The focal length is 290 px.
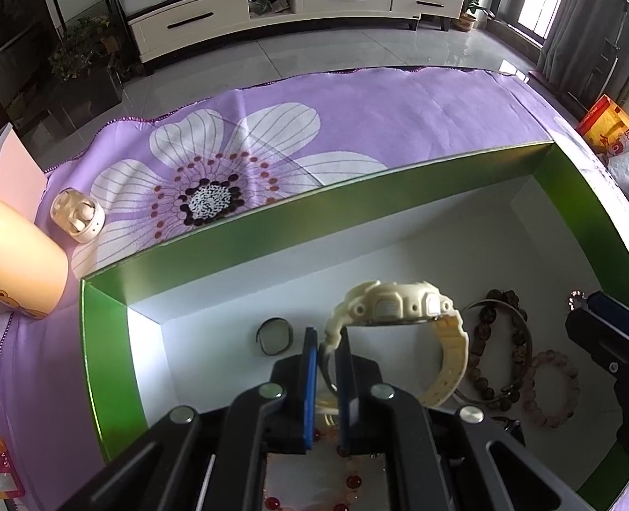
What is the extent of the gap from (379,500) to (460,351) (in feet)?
0.301

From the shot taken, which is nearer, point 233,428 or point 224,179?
point 233,428

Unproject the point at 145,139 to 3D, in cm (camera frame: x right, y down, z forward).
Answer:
(-16.9, -11.5, 23.4)

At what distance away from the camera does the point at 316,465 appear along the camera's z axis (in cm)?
11.9

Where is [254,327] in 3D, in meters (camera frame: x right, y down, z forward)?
(-0.033, 0.040, 0.153)

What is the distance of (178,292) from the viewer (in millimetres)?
129

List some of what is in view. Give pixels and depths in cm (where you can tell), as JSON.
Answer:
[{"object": "cream earbud case", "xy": [77, 216]}, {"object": "dark ring", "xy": [275, 335]}, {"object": "dark bead bracelet", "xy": [507, 340]}, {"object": "cream watch", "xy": [395, 309], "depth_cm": 10.1}, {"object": "white floor", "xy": [240, 340], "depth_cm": 15.0}, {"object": "yellow cup", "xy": [6, 255]}]

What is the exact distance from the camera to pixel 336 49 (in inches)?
46.57

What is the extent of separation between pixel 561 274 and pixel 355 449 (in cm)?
19.9

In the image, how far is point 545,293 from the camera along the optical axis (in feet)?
0.519

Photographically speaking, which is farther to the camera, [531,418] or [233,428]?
[531,418]

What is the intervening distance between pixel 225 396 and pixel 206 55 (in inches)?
65.09

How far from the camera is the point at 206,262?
0.117 m

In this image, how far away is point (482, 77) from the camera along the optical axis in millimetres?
301

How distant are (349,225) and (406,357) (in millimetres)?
79

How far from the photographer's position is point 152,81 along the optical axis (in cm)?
111.2

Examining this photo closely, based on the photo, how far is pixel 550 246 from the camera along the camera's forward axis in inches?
6.35

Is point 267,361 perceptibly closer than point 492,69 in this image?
Yes
